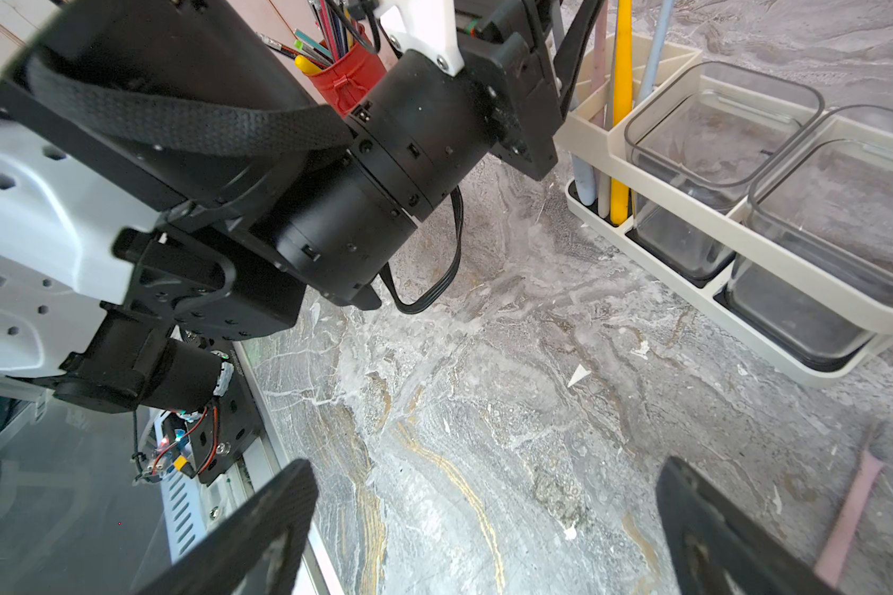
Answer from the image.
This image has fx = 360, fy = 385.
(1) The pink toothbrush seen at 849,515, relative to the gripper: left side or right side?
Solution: Right.
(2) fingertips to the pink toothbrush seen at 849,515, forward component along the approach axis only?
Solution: 5.5 centimeters.
